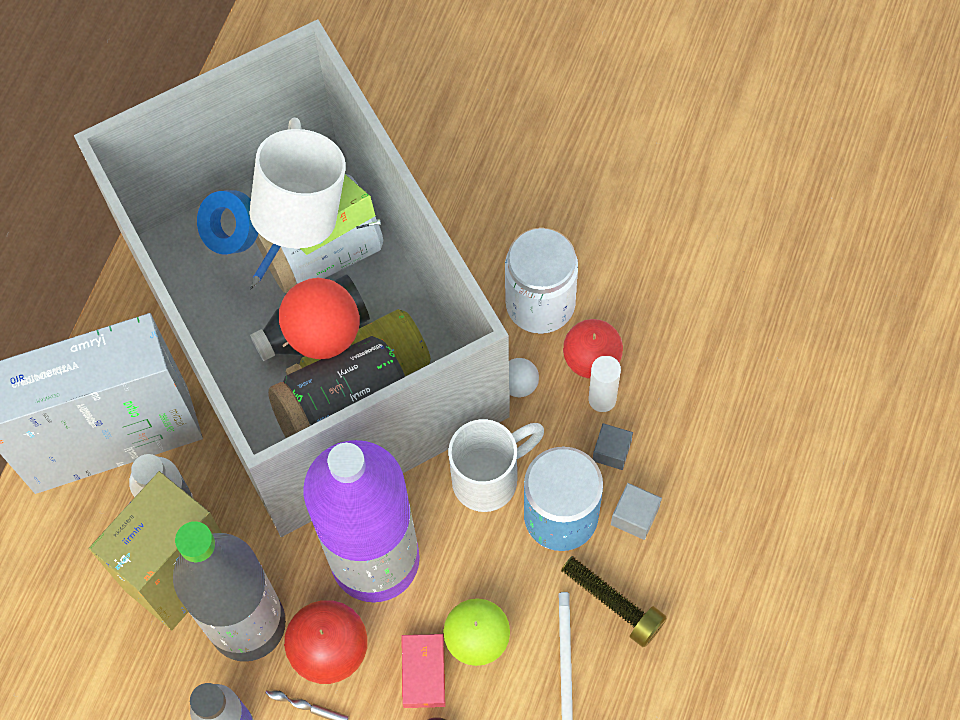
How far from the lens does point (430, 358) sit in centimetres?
177.1

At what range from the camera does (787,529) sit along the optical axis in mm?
1736

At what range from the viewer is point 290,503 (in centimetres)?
167.2

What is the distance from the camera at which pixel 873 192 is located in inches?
73.61

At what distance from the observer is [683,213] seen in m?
1.866

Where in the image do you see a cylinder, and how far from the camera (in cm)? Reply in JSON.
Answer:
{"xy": [604, 383], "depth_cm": 170.9}

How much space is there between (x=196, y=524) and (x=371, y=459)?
0.156 metres

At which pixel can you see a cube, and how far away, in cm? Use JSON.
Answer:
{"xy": [612, 446], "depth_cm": 173.8}

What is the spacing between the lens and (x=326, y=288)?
164.3 cm

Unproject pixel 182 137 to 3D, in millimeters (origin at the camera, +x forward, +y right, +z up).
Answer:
(1747, -296, 221)

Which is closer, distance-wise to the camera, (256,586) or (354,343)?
(256,586)

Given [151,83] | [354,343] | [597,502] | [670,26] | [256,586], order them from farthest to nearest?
[151,83]
[670,26]
[354,343]
[597,502]
[256,586]

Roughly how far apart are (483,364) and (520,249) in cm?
16.5

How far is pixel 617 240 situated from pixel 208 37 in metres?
1.384

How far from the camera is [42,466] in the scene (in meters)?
1.708

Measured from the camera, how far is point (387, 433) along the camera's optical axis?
1642 mm

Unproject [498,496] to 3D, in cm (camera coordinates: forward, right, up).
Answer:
(171.2, 1.8, -13.3)

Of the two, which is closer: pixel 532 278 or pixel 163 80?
pixel 532 278

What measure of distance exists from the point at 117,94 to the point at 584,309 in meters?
1.422
